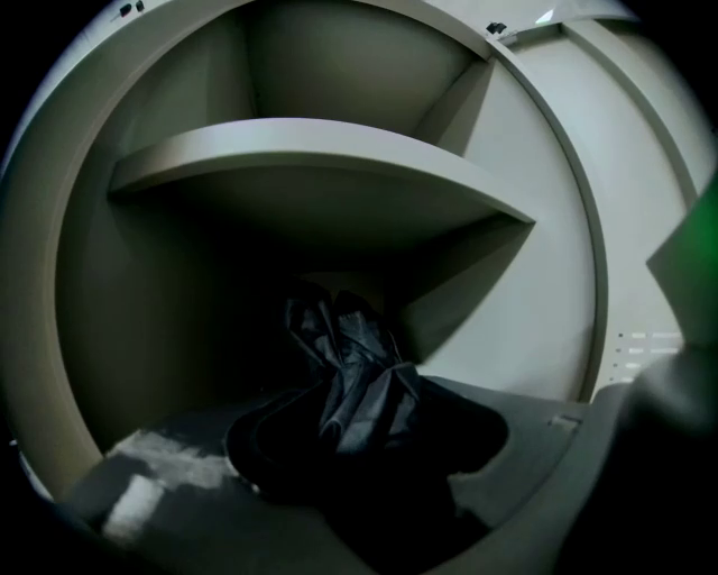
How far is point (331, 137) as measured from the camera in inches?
2.45

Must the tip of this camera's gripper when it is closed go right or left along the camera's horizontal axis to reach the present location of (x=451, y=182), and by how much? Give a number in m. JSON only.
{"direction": "right", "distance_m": 0.044}

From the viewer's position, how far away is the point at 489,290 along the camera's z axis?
0.162 m

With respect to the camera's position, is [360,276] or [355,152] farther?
[360,276]

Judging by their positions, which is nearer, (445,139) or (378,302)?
(445,139)

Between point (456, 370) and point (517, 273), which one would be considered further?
point (456, 370)

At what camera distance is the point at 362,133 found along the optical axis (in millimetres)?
65

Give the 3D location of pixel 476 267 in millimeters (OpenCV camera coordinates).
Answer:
(136, -25, 179)

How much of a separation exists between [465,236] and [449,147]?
0.142 m

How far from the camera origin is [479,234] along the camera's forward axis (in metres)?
0.169

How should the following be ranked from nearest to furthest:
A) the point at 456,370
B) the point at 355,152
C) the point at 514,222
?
the point at 355,152 → the point at 514,222 → the point at 456,370

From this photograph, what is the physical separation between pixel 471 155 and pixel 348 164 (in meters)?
0.202

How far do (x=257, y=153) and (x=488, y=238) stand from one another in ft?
0.699

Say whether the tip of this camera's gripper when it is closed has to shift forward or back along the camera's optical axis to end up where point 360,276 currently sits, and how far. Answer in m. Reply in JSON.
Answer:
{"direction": "forward", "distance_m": 0.295}

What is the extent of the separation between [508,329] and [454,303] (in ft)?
0.265

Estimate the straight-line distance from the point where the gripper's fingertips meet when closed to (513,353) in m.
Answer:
0.145

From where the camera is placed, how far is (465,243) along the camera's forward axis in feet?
0.630

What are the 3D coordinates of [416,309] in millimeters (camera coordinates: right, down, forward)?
(100, 37, 300)

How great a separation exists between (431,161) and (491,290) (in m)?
0.152

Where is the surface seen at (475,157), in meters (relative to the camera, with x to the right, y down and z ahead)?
(0.141, -0.164, 0.156)

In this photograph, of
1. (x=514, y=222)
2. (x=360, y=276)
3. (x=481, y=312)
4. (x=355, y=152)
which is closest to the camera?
(x=355, y=152)

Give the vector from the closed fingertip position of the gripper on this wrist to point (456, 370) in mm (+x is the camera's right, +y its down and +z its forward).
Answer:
(122, 59, 94)

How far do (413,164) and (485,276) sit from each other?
0.155 meters

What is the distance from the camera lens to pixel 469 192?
0.295 ft

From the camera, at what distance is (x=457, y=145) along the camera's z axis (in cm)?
17.6

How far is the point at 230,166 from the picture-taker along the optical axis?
0.061 meters

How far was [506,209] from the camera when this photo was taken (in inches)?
4.00
